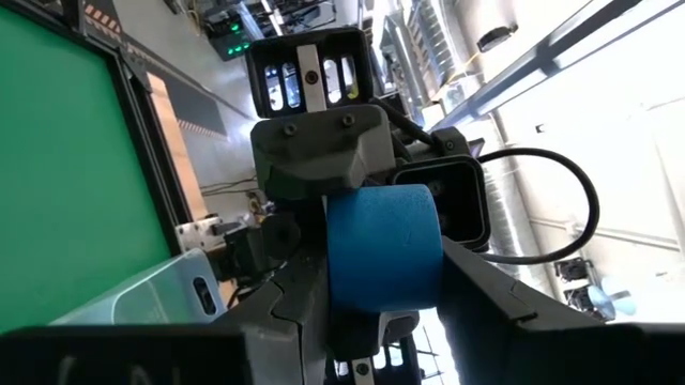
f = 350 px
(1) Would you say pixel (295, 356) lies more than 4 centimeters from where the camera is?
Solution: yep
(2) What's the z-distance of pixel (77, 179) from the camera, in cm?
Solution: 39.6
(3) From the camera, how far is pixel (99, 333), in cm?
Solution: 3.5
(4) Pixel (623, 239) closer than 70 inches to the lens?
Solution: nope
